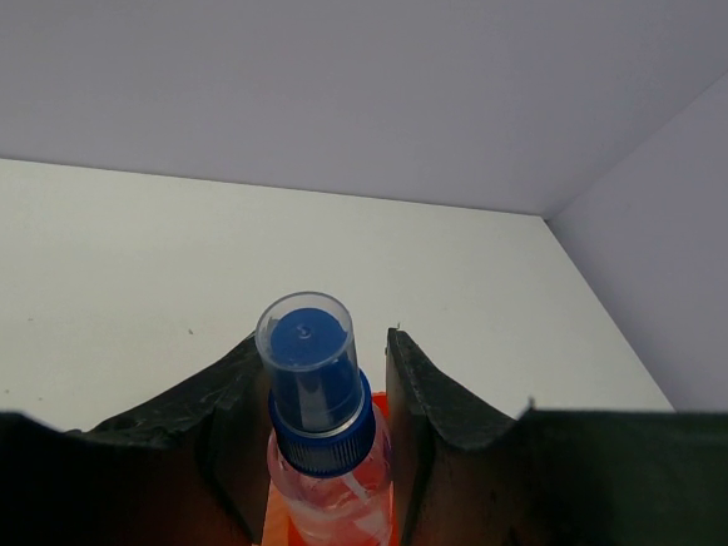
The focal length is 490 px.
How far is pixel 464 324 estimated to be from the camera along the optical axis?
51.1 centimetres

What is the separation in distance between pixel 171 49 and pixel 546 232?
2.076 feet

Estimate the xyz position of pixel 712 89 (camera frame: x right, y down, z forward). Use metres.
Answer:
(0.452, -0.238, 0.649)

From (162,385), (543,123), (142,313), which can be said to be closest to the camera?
(162,385)

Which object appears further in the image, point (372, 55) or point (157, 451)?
point (372, 55)

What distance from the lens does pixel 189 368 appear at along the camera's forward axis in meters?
0.31

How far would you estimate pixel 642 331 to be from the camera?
72.0 centimetres

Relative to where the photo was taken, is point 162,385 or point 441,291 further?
point 441,291

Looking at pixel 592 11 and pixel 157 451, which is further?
pixel 592 11

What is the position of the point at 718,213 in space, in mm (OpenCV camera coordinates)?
(465, -78, 651)

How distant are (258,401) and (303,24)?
11.88 inches

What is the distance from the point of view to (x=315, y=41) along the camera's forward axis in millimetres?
351

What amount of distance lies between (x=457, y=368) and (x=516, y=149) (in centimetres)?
28.1

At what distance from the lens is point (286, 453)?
0.10m

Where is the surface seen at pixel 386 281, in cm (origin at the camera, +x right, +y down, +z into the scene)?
(2.2, 0.8, 48.4)

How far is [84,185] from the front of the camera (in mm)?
352

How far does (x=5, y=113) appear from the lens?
0.30 m

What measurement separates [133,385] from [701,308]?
70.1cm

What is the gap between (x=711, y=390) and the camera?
655 millimetres

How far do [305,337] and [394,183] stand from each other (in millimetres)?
473

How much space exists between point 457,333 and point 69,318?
343 mm

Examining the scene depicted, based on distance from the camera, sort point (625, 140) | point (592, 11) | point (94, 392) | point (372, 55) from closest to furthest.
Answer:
1. point (94, 392)
2. point (372, 55)
3. point (592, 11)
4. point (625, 140)

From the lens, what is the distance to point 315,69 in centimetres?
37.1
